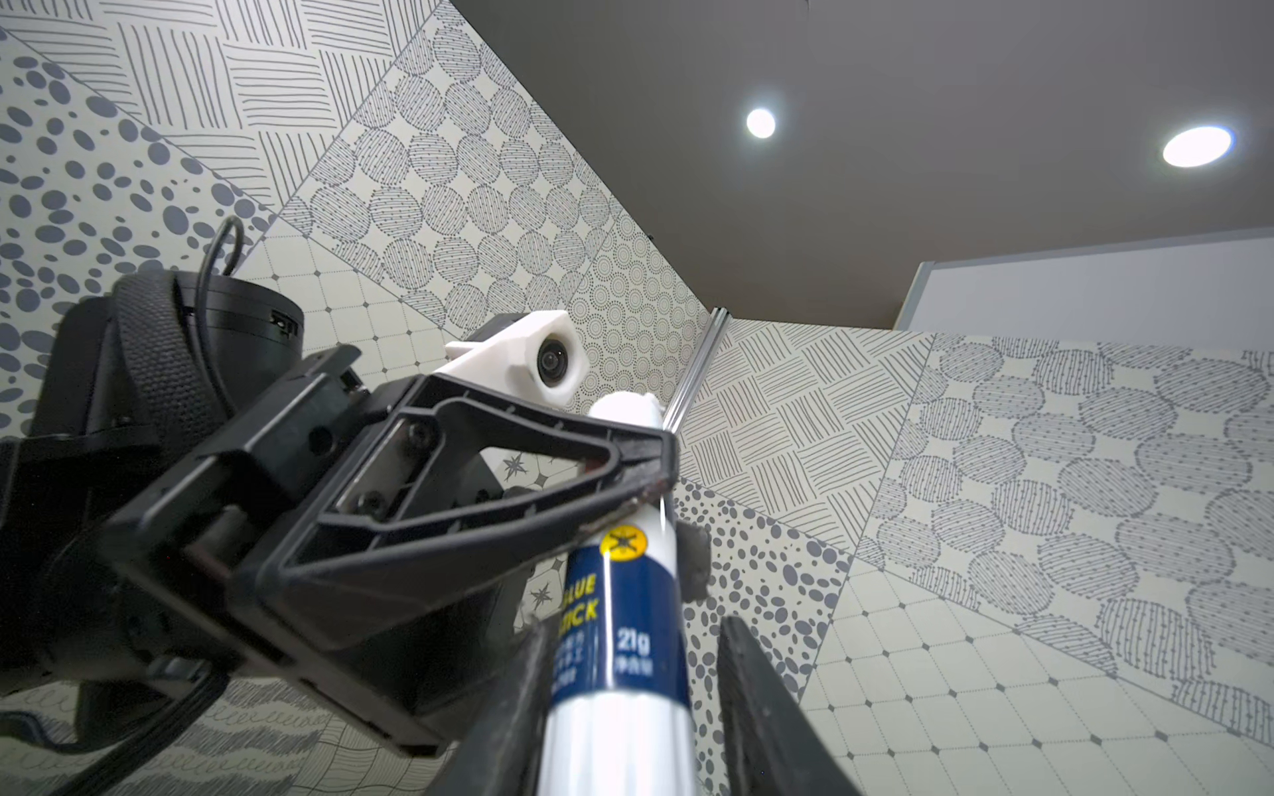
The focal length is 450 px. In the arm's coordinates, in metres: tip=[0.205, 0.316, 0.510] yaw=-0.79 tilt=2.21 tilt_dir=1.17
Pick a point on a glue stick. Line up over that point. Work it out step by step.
Glue stick: pixel (624, 619)
Spot straight below the gripper: (633, 643)
Gap right in the image: about -0.006 m
Gap up in the image: about -0.021 m, after correcting for the viewing angle (in raw pixels, the point is above the landing spot)
Image right, in the arm's axes = (cos(yaw), sin(yaw)) = (cos(-0.79), sin(-0.79)) = (0.704, -0.710)
Image up, in the arm's axes = (-sin(yaw), cos(yaw)) = (0.710, 0.704)
Move = gap right * image right + gap up * image up = -0.006 * (0.704, -0.710) + (-0.021) * (0.710, 0.704) = (-0.019, -0.011) m
Target = tip + move = (0.205, 0.316) + (-0.019, -0.011) = (0.186, 0.305) m
Distance to move = sqrt((-0.019)^2 + (-0.011)^2) = 0.022 m
Lined up before the move (within 0.02 m)? 0.022 >= 0.02, so no
